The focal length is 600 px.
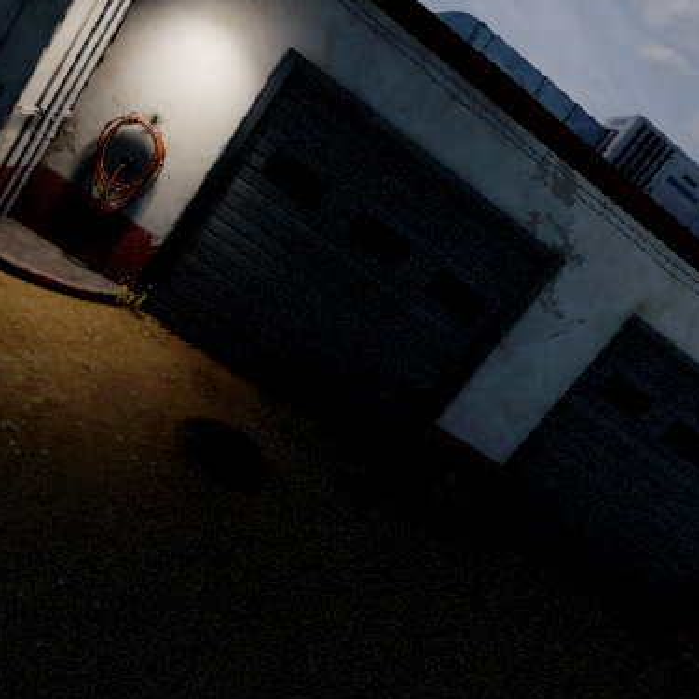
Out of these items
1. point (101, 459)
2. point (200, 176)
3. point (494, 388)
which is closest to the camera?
point (101, 459)

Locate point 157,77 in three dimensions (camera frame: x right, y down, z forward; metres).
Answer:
(-1.84, -2.67, 5.87)

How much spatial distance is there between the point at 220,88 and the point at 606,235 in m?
4.27

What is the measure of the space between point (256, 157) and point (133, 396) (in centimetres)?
268

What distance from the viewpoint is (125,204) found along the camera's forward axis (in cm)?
627

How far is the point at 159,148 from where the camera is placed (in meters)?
5.98

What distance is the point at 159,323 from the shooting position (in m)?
6.83

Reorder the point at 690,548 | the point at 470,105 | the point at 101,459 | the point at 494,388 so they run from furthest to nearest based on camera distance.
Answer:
the point at 690,548
the point at 494,388
the point at 470,105
the point at 101,459

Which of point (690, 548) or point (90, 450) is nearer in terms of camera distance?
point (90, 450)

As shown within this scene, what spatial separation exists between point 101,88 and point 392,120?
284cm

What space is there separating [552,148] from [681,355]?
295 cm

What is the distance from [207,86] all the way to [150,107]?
0.61 m

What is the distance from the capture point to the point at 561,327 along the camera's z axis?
6.53 metres

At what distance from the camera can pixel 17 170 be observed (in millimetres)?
5669

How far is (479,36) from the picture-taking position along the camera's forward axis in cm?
665

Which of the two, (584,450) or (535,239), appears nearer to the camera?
(535,239)

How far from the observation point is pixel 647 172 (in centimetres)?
679

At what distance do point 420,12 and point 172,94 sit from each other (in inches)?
100

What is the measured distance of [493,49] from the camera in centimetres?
670

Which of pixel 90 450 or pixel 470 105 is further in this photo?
pixel 470 105

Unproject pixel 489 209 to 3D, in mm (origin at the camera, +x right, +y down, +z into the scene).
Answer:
(1530, -1531, 6245)

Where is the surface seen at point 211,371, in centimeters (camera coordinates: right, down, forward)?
(-146, 21, 671)

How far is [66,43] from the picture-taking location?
17.0ft
